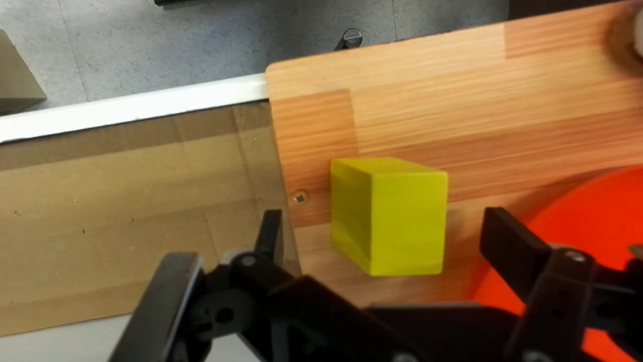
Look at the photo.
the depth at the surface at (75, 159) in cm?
25.6
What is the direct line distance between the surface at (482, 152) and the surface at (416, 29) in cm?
58.6
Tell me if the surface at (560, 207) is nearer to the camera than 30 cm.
Yes
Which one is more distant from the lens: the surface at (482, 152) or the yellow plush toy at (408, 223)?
surface at (482, 152)
